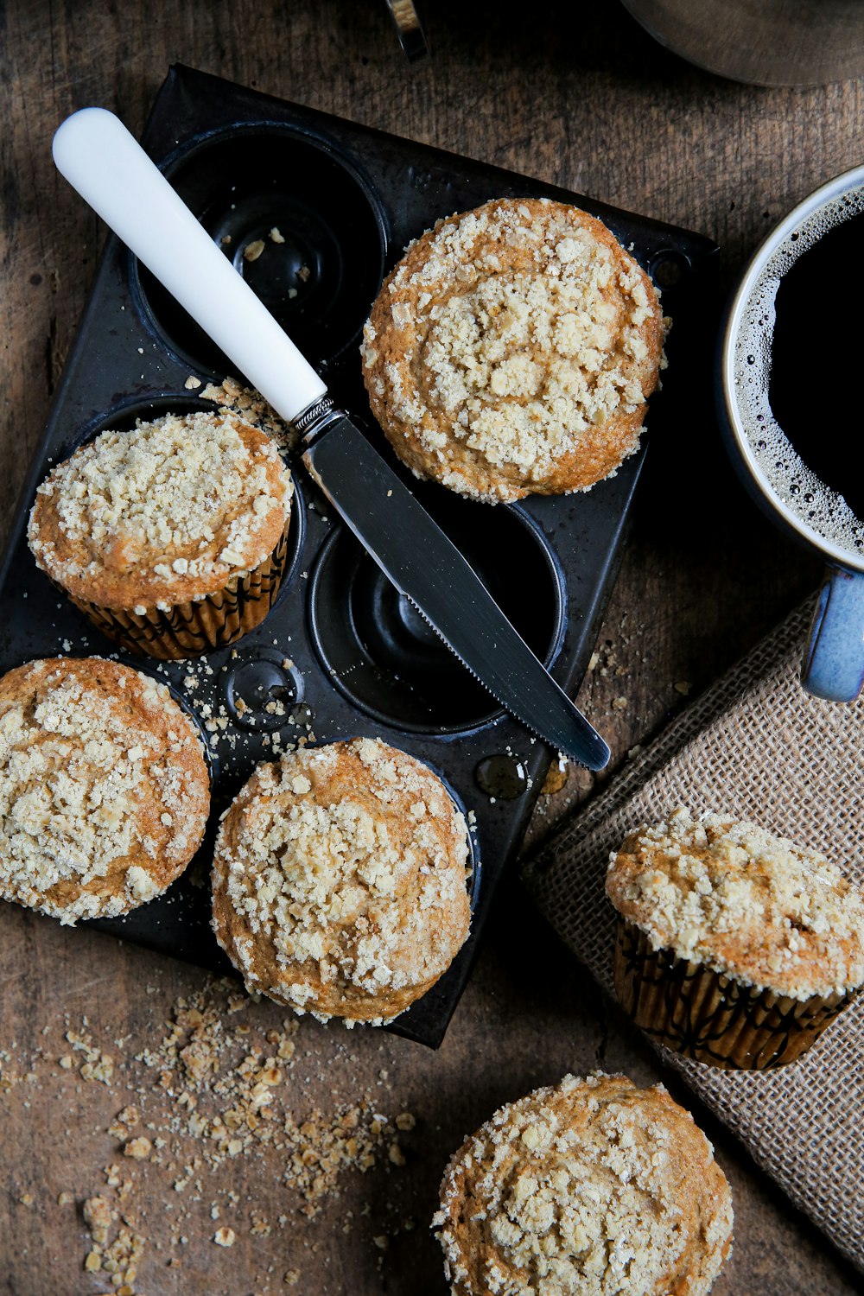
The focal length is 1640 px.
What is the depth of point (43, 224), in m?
0.486
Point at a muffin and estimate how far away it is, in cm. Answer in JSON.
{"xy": [514, 352], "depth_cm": 43.2}
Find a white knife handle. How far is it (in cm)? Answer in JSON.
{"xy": [183, 256], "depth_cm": 43.3}
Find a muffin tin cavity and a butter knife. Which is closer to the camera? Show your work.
Muffin tin cavity: at (403, 635), depth ≈ 49.5 cm
Butter knife: at (318, 424), depth ≈ 44.8 cm
Comparison: 44.8 < 49.5
Closer to the camera: butter knife
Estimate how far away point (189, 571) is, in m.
0.422
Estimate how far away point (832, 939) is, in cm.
41.3
